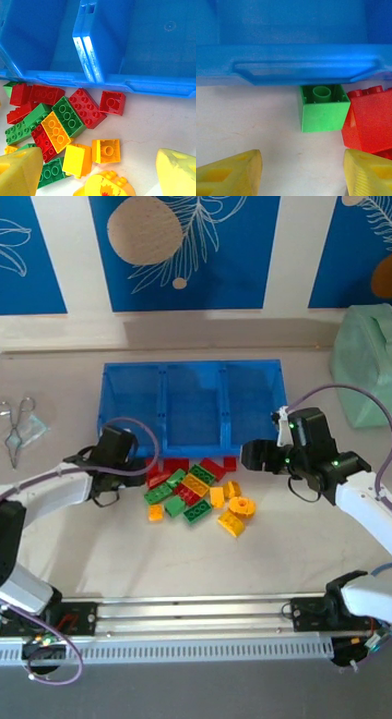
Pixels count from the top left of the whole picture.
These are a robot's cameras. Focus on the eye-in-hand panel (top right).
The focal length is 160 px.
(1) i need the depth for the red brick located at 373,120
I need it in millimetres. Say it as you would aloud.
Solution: one hundred seven millimetres
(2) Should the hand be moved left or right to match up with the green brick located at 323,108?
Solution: right
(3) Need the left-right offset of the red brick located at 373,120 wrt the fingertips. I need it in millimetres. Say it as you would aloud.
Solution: right forty-seven millimetres
